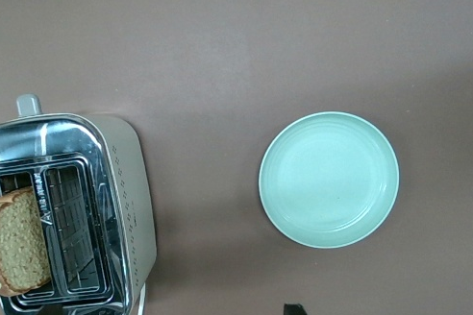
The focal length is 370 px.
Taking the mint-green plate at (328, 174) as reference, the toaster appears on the left side in the photo.
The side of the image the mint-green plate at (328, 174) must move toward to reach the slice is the left.
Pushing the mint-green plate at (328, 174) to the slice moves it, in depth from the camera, closer
